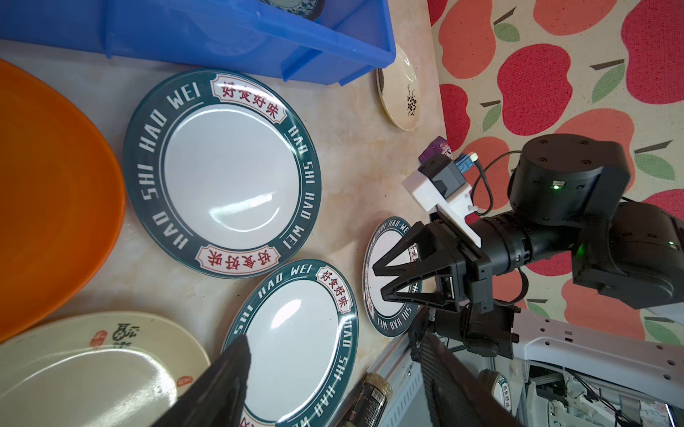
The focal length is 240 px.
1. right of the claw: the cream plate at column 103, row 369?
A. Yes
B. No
B
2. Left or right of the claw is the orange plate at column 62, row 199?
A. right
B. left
B
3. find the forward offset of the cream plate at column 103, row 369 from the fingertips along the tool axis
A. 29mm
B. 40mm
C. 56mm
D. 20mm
B
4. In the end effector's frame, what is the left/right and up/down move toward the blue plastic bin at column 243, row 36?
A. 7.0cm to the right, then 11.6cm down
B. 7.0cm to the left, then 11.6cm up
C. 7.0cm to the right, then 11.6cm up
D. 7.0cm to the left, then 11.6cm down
B
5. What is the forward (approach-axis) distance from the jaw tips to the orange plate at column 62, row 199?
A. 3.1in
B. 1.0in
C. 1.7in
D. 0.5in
A
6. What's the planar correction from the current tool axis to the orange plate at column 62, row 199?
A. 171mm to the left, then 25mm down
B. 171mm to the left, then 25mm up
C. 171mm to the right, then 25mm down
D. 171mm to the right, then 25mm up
B
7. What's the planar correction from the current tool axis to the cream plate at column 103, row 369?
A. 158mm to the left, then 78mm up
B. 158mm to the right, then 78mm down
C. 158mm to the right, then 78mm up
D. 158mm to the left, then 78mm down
D
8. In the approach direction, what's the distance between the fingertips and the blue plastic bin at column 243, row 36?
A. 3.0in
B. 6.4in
B
